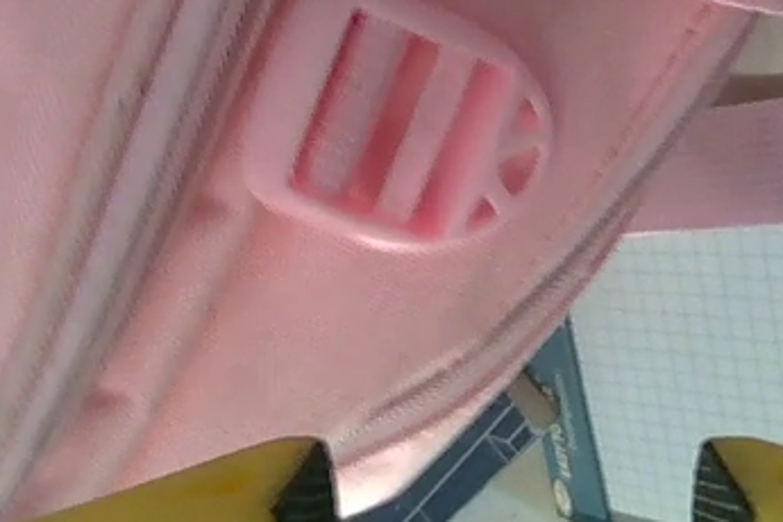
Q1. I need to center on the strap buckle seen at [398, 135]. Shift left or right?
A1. left

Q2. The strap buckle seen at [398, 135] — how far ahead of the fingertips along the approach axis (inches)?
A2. 1.5

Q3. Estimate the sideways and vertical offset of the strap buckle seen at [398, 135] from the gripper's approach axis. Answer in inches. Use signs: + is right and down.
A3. [-0.6, -0.9]

